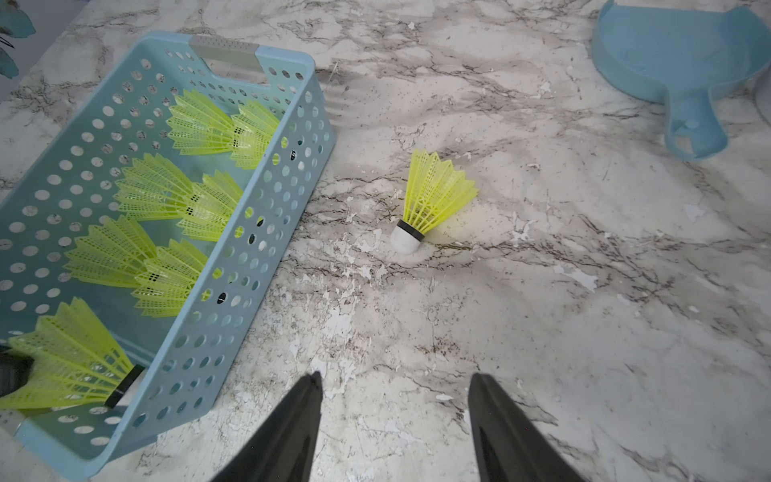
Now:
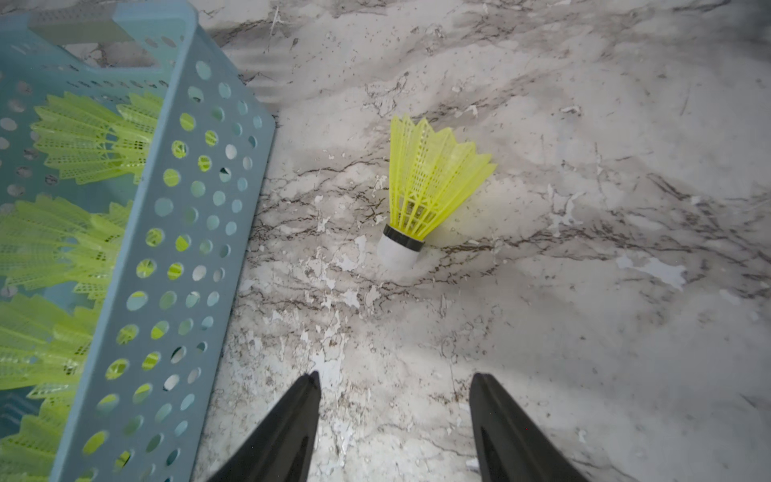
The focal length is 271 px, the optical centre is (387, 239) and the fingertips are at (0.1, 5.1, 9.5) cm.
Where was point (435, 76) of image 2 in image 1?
[445, 129]
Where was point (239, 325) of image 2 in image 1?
[275, 282]
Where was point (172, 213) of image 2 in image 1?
[261, 199]
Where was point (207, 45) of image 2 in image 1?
[313, 82]
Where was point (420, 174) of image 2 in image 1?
[428, 186]
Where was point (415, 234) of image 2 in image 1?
[420, 228]
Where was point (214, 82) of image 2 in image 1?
[311, 105]
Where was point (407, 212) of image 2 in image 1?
[416, 211]
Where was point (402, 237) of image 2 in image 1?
[410, 229]
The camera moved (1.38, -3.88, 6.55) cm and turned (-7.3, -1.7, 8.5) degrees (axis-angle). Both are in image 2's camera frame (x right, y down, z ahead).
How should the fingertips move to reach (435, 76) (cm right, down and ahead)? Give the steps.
Match in image 1: (445, 129)
Lens distortion: small
Corrected for the turn = (445, 129) rotated by (7.3, 1.7, -8.5) degrees = (437, 77)
Shift in x = 437 - 435 = 2 px, too small to triangulate
Depth: about 19.9 cm
Right of the camera: about 3.6 cm
Down from the camera: about -11.2 cm
Offset = (right, down, depth) - fingertips = (3.6, -11.2, 19.9) - (0.1, 5.1, 9.5) = (3.5, -16.3, 10.4) cm
Between the fingers? no
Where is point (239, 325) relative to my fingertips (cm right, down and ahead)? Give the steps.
Match in image 1: (275, 282)
Lens distortion: small
Corrected for the turn = (275, 282) rotated by (7.3, 1.7, -8.5) degrees = (291, 262)
Shift in y = 262 - 325 = -63 px
Pixels from centre = 262 - 239 = 23 px
Depth = (focal length * move down - pixels from centre * move ahead) / shift = (271 * (-3.88) - 23 * 6.55) / (-63) = (-1051.48 - 150.65) / (-63) = -1202.13 / (-63) = 19.1 cm
Right of the camera: about -10.5 cm
Down from the camera: about 5.7 cm
Offset = (right, down, depth) - fingertips = (-10.5, 5.7, 19.1) - (0.1, 5.1, 9.5) = (-10.6, 0.6, 9.6) cm
Between the fingers? no
